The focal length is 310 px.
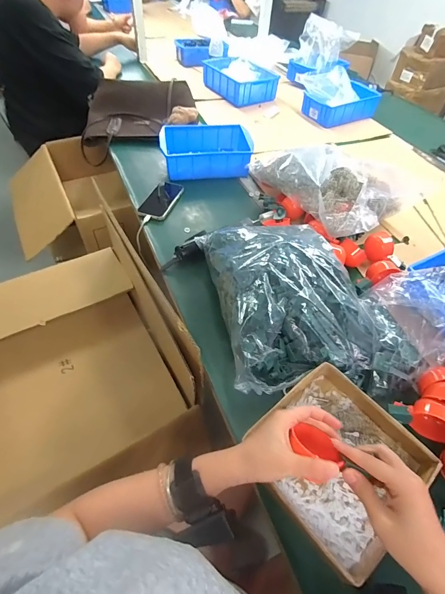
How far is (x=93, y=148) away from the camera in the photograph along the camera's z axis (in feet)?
3.354

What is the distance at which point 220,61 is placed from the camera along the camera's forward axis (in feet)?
4.341

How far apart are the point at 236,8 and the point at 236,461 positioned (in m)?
2.819

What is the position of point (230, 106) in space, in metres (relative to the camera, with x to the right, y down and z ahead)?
(0.034, -0.767, 1.244)

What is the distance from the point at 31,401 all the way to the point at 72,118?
4.479 ft

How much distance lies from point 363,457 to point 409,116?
162.0cm

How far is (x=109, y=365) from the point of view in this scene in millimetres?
673

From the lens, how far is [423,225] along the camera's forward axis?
0.798 meters

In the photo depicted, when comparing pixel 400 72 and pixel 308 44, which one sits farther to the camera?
pixel 400 72

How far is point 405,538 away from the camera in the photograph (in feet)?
0.937

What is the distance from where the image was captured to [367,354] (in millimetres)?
516

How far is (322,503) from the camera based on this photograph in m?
0.395

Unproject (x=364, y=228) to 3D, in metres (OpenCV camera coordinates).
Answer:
(0.290, -0.139, 0.630)

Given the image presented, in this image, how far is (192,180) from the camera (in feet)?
2.832

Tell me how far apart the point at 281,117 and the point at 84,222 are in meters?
0.827

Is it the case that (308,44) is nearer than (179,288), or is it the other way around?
(179,288)

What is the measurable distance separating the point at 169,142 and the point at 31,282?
55.5 centimetres

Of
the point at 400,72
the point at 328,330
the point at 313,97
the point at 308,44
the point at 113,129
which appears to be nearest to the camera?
the point at 328,330

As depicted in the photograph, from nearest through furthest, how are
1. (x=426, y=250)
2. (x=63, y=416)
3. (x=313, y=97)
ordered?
(x=63, y=416), (x=426, y=250), (x=313, y=97)

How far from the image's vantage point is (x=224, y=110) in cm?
120.3

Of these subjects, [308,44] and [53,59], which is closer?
[53,59]

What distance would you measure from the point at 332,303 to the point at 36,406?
0.605 metres

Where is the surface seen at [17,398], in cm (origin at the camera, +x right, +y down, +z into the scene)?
(-41.0, 20.3, 61.8)
